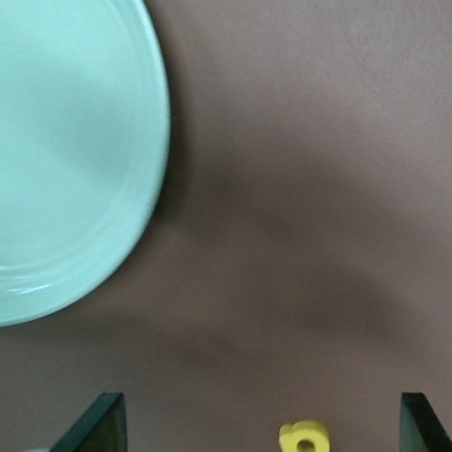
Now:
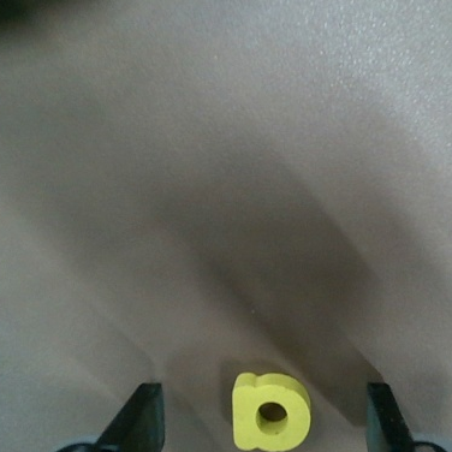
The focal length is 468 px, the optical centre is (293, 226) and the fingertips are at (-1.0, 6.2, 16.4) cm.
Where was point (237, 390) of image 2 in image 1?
[281, 436]
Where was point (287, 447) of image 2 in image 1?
out of view
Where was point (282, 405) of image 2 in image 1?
[310, 440]
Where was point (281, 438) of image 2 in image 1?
out of view
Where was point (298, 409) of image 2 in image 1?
[320, 440]
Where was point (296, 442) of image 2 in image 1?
out of view
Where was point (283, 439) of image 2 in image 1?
out of view
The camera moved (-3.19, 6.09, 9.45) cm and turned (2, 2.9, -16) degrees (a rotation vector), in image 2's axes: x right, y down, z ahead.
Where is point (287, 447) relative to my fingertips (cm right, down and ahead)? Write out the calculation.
Same point in image 1: out of view, so can't triangulate
Depth: about 14.8 cm
Right of the camera = (x - centre x) * depth / focal length = (287 - 293) * 14.8 / 468 = -0.2 cm
Down from the camera = (y - centre y) * depth / focal length = (447 - 226) * 14.8 / 468 = 7.0 cm
Offset = (right, down, depth) - fingertips = (-0.2, 7.0, 14.8) - (-1.0, 6.2, 16.4) = (0.8, 0.8, -1.6) cm
If I closed now, would that point be between the fingertips? yes
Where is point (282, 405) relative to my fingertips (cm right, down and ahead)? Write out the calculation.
Same point in image 1: (310, 440)
Lens distortion: small
Without the rotation = (310, 440) rotated by (-2, -2.9, 16) degrees = (224, 453)
Parallax in x = 224 - 282 = -58 px
Pixels from centre = 224 - 293 = -69 px
Depth = (focal length * move right - pixels from centre * move ahead) / parallax = (468 * (-3.19) - (-69) * 9.45) / (-58) = (-1492.92 - (-652.05)) / (-58) = -840.87 / (-58) = 14.5 cm
Right of the camera = (x - centre x) * depth / focal length = (282 - 293) * 14.5 / 468 = -0.3 cm
Down from the camera = (y - centre y) * depth / focal length = (405 - 226) * 14.5 / 468 = 5.5 cm
Offset = (right, down, depth) - fingertips = (-0.3, 5.5, 14.5) - (-1.0, 6.2, 16.4) = (0.7, -0.7, -1.9) cm
If I closed now, would that point be between the fingertips? yes
